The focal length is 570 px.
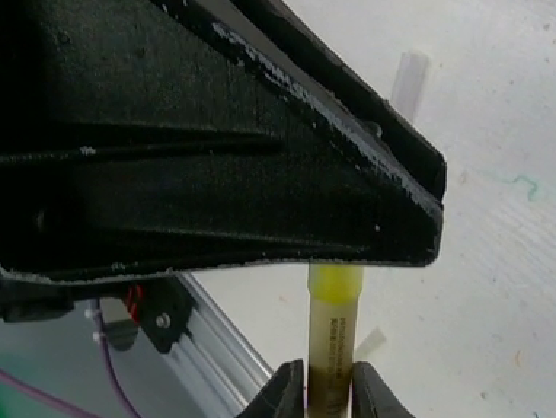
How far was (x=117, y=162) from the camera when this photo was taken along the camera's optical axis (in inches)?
3.91

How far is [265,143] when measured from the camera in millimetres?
95

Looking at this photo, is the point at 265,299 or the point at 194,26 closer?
the point at 194,26

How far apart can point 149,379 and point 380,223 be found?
51.2 cm

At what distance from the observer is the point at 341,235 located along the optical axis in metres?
0.102

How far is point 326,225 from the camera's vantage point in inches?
3.98

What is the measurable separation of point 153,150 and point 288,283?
1.095ft

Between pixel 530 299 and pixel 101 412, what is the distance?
1.654 feet

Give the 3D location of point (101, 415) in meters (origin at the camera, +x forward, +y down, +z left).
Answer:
(0.631, 0.227, 0.194)

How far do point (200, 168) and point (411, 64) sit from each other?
0.883ft

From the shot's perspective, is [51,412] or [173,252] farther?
[51,412]

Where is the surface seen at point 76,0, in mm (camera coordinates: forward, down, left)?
(88, -30, 29)

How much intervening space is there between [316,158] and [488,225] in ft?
0.784

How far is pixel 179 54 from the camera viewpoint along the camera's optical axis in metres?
0.090

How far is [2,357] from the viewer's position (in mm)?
836

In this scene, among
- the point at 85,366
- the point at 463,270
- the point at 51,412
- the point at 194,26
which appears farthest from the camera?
the point at 51,412

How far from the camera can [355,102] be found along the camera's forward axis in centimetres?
10.9

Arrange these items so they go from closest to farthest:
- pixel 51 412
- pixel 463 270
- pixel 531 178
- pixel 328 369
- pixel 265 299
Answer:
pixel 328 369
pixel 531 178
pixel 463 270
pixel 265 299
pixel 51 412

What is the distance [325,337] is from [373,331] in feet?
0.788

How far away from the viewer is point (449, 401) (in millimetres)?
328

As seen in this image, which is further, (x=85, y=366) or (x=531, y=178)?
(x=85, y=366)

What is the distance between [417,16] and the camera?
33.5 cm

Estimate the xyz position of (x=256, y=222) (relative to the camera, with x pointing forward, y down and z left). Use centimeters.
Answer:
(10.3, 0.2, 0.4)
